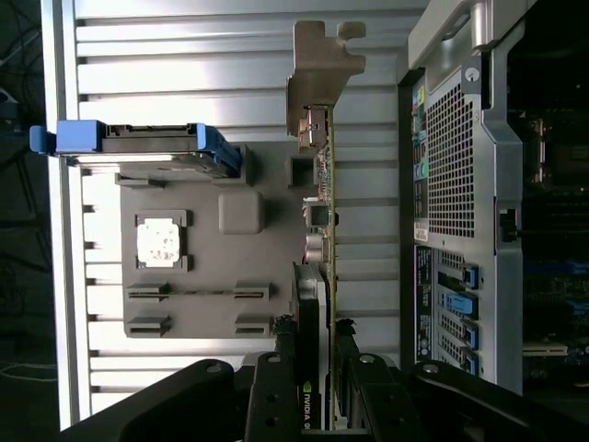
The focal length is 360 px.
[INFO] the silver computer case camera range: 242 mm.
